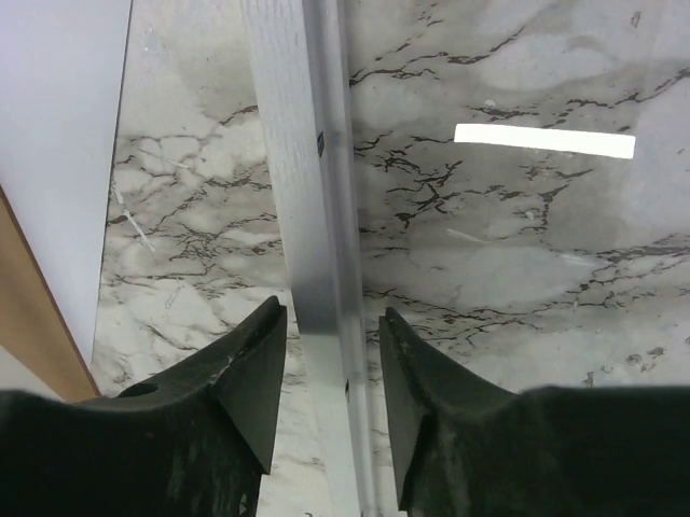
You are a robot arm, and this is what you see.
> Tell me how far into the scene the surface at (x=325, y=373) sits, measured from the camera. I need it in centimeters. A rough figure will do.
Approximately 16 cm.
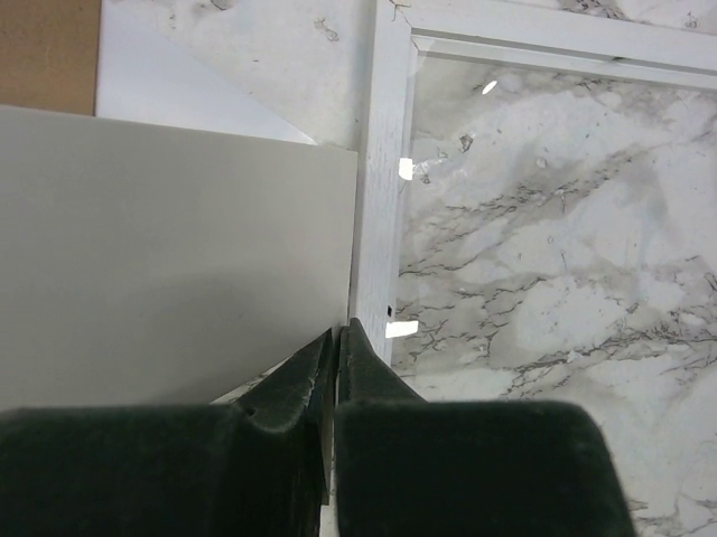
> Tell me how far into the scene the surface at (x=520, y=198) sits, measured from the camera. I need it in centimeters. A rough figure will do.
Approximately 22 cm.
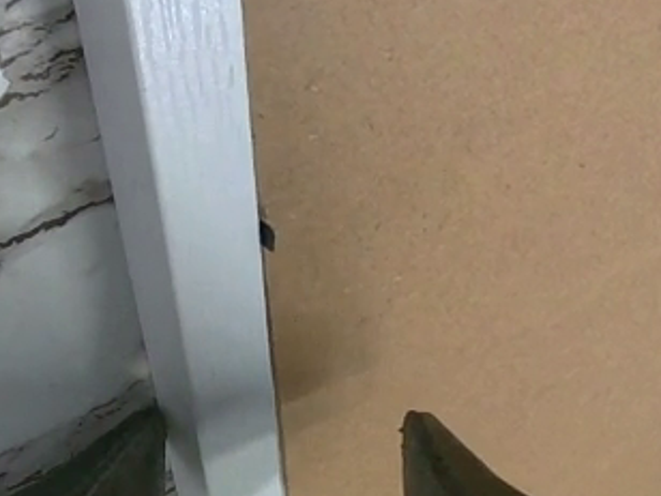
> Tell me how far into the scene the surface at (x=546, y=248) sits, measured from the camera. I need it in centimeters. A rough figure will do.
Approximately 18 cm.
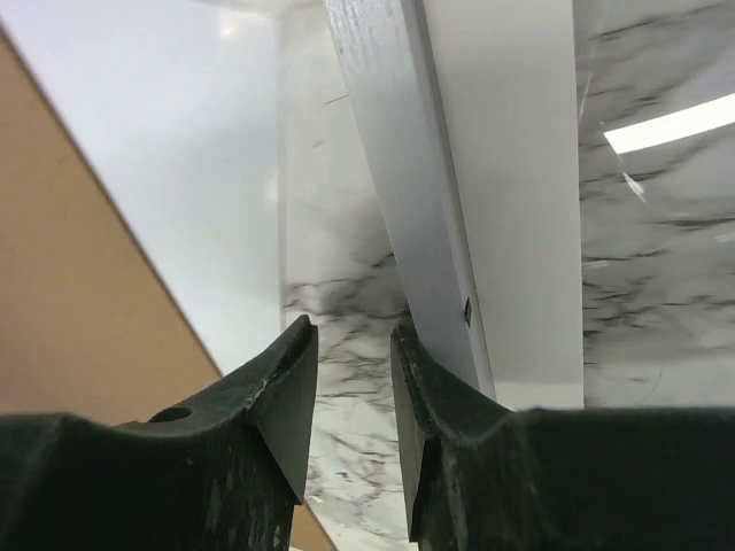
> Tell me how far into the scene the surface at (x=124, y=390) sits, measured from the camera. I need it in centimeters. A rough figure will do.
Approximately 26 cm.
